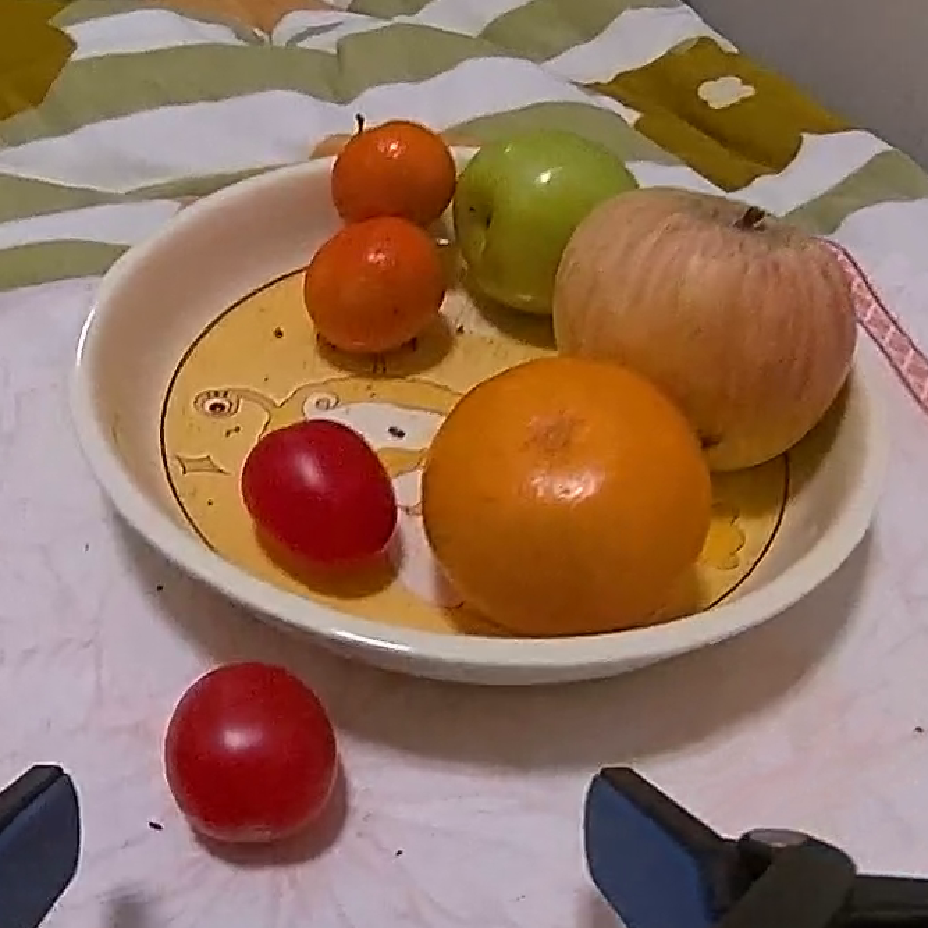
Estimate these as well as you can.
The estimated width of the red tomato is 3.1 cm.
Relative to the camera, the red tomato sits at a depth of 17.7 cm.
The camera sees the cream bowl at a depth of 20.9 cm.
